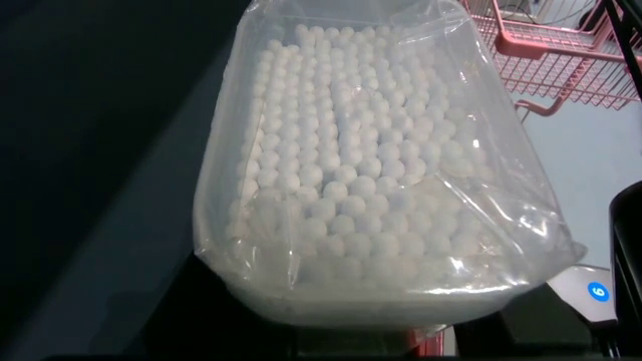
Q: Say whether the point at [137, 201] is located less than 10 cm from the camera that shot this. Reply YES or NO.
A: NO
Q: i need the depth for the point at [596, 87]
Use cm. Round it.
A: Roughly 65 cm from the viewpoint.
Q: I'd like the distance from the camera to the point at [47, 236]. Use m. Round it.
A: Roughly 0.14 m from the viewpoint.
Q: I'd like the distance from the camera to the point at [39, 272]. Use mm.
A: 135 mm or so.
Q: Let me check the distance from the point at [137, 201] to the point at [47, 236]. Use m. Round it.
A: It comes to 0.04 m.
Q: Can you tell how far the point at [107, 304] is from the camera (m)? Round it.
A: About 0.13 m.
